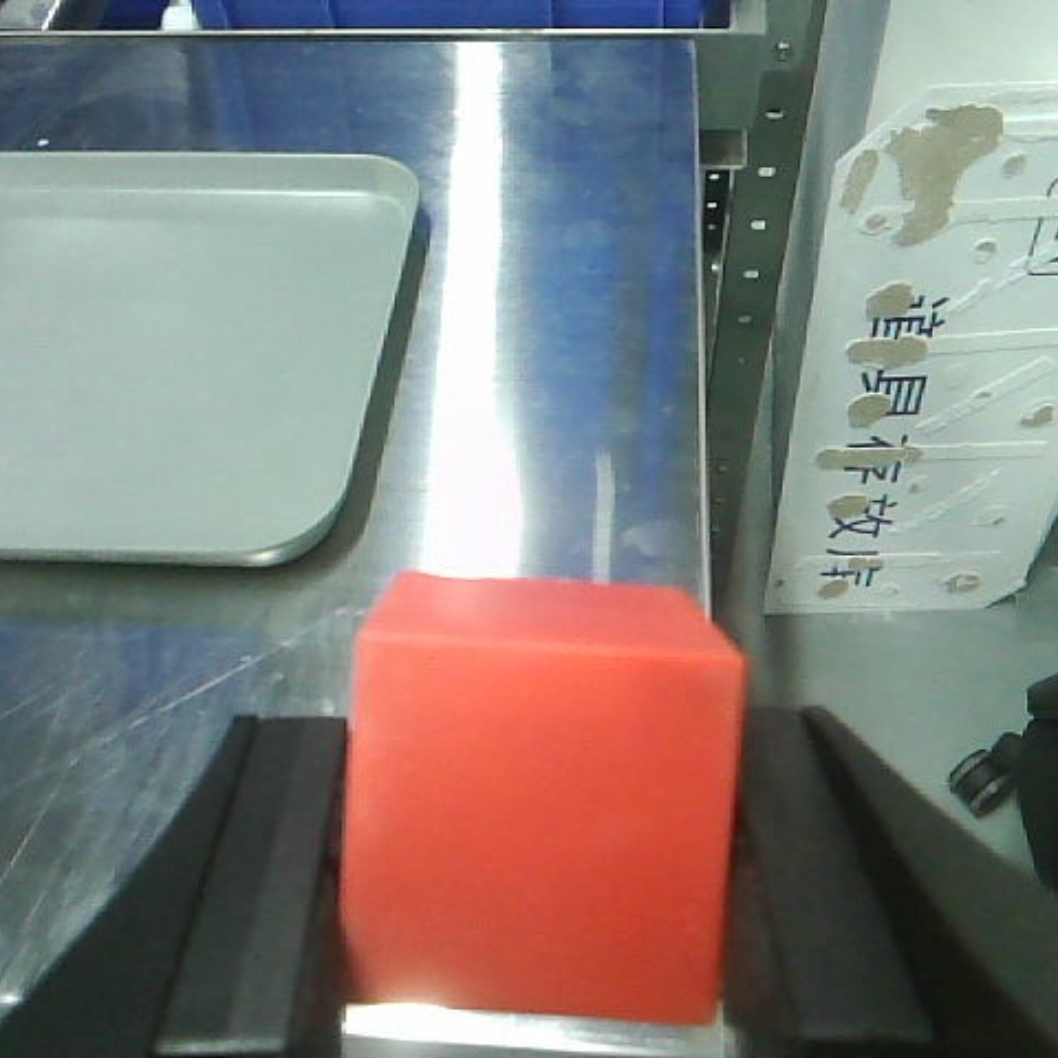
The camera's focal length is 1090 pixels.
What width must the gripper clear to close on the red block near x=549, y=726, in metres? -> 0.031 metres
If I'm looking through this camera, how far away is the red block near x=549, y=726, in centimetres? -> 8.8 centimetres
